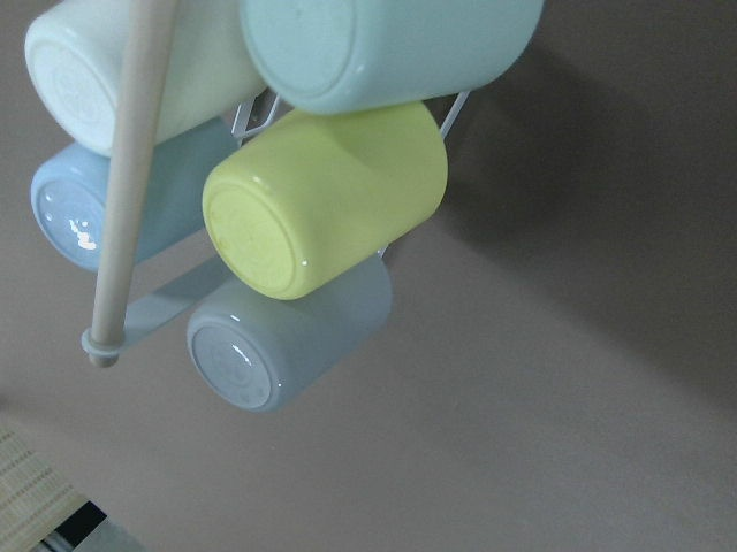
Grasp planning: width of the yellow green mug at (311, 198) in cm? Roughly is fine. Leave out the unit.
6
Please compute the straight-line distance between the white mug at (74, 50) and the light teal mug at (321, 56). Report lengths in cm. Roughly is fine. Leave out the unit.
9
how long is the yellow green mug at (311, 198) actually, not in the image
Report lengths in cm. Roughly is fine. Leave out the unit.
9
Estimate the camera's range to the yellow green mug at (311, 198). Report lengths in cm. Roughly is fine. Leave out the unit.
17
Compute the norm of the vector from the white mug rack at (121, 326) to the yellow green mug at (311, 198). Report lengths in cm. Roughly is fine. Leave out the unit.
10
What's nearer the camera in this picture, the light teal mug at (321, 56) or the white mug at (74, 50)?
light teal mug
